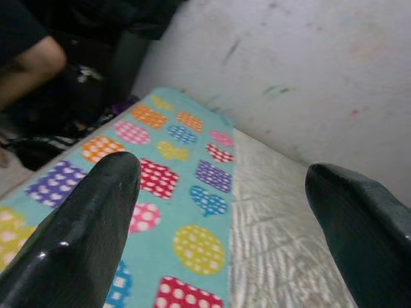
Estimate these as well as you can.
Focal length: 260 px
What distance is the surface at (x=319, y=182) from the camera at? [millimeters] approx. 91 millimeters
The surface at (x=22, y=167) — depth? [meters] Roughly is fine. approx. 1.03 meters
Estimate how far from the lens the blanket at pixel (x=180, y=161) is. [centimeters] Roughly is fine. approx. 85 centimeters
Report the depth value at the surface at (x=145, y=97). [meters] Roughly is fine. approx. 1.10 meters
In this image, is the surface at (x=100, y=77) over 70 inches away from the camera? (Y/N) N
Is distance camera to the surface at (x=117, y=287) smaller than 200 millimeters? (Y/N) N
